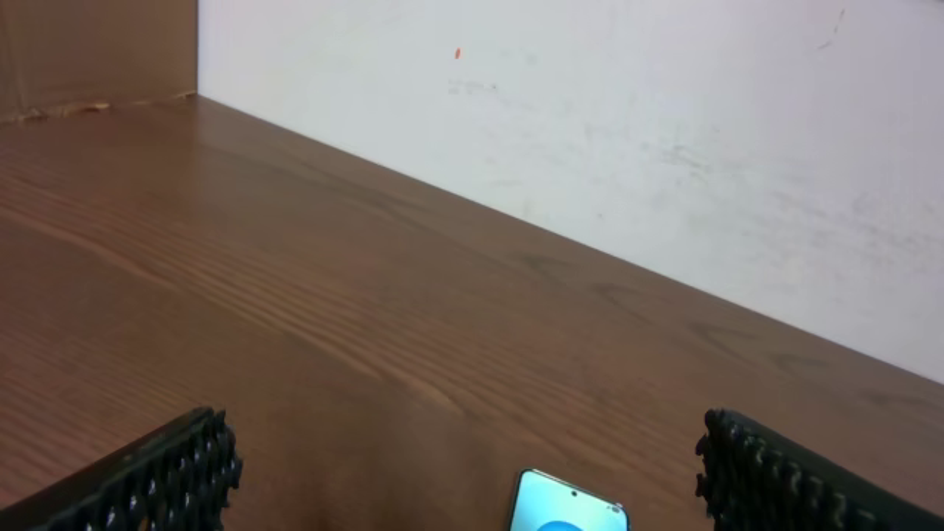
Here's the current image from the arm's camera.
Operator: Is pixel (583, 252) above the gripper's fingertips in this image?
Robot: Yes
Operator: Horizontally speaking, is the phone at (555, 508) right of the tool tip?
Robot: Yes
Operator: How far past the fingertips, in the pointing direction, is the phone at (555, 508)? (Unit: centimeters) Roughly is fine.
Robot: 11 cm
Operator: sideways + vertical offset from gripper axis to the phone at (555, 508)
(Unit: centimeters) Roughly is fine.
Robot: 5 cm to the right, 17 cm down
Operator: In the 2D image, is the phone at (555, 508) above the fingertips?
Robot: No
